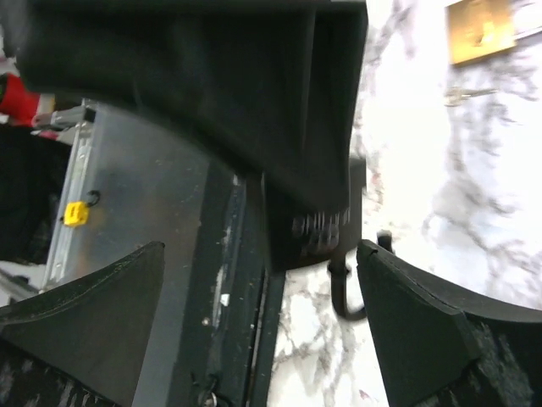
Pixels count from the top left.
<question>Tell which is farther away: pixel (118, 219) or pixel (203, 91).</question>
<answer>Pixel (118, 219).</answer>
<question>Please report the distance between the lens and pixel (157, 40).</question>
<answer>80 mm.</answer>
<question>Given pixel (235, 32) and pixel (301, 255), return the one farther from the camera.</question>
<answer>Pixel (301, 255).</answer>
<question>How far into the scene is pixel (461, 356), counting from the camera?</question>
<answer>67 mm.</answer>
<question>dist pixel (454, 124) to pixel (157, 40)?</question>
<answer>322 mm.</answer>
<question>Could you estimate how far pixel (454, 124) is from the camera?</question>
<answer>324 mm.</answer>
